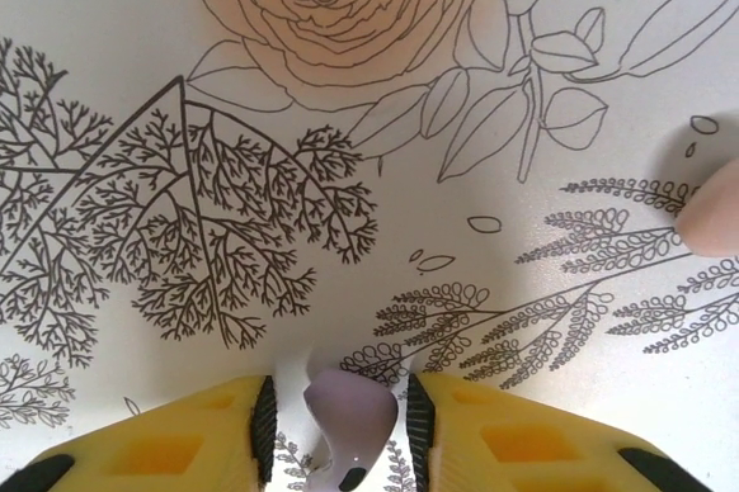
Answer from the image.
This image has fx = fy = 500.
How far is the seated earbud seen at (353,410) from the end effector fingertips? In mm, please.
6 mm.
